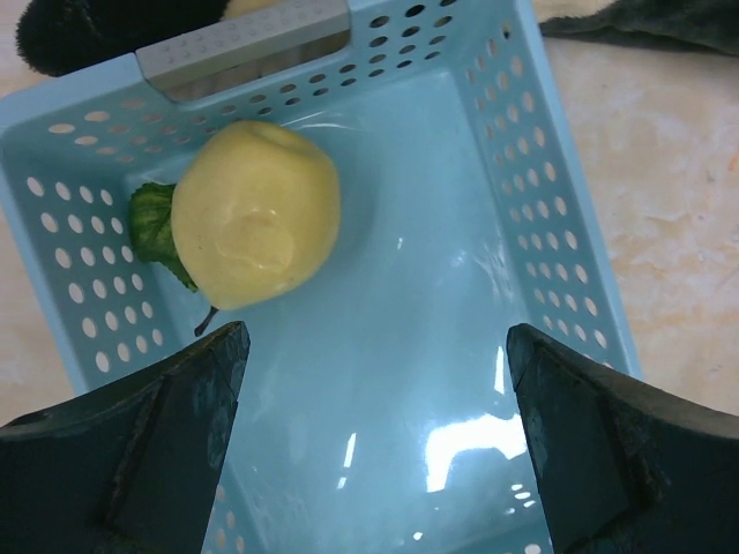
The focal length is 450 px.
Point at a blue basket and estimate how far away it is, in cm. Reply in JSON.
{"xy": [378, 443], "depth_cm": 25.7}
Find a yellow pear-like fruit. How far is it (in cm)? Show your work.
Position in the image: (255, 202)
Endpoints: (181, 260), (330, 161)
Apparent size = √((330 − 181)² + (260 − 161)²) = 179 px
Physical size ≈ 7.6 cm
Depth = focal length × physical size / apparent size = 450 × 7.6 / 179 = 19.1 cm
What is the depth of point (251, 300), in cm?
19.7
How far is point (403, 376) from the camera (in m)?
0.256
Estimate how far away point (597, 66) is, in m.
0.253
